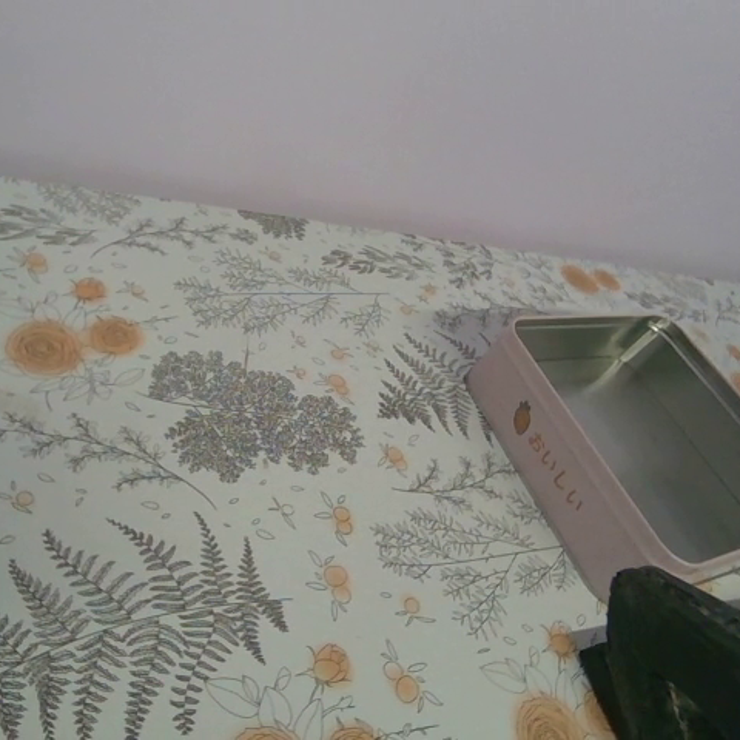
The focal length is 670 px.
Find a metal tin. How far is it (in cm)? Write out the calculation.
Position in the image: (672, 489)
Edges: (572, 318), (726, 569)
Size in pixels = sqrt((726 - 572)**2 + (569 - 318)**2) = 294 px
Actual size ~ 19.8 cm
Depth = focal length * actual size / size in pixels = 670 * 19.8 / 294 = 45.1 cm
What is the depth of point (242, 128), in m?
0.471
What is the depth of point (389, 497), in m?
0.381
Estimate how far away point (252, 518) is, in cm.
34.1
